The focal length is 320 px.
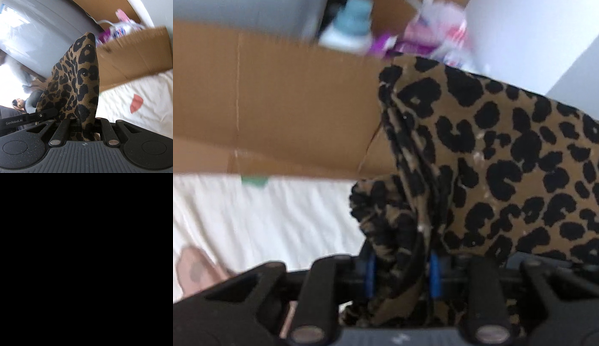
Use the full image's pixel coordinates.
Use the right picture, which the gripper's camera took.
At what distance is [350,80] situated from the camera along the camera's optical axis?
0.354 m

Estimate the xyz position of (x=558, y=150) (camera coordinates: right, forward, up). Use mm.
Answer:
(98, 157, 12)

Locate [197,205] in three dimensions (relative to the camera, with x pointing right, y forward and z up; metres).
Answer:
(-0.260, 0.368, -0.045)

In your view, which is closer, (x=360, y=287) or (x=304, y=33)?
(x=360, y=287)

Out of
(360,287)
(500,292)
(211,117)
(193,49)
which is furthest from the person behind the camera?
(211,117)

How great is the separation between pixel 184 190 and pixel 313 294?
1.294ft

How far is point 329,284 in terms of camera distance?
0.082 metres

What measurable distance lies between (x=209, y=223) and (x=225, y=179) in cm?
7.3

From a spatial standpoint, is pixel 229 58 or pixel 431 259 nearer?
pixel 431 259

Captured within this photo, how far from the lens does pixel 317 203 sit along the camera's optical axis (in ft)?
1.450

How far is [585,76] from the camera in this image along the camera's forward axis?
0.358m

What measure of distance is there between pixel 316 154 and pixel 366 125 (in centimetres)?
10.1

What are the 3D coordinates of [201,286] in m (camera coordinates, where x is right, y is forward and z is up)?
(-0.227, 0.314, -0.139)

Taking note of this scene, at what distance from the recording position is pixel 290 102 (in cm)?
37.7

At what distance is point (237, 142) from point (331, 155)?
5.87 inches

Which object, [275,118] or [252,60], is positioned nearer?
[252,60]

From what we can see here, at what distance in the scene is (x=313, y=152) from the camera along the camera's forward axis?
17.84 inches

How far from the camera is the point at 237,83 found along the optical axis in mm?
350

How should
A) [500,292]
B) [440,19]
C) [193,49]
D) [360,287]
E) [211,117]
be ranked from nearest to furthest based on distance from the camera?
[500,292], [360,287], [193,49], [211,117], [440,19]

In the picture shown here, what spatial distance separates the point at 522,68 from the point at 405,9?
27.6 cm

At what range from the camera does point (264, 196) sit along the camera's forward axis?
416 millimetres

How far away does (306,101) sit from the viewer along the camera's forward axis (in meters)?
0.377

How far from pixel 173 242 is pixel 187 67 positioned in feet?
0.735
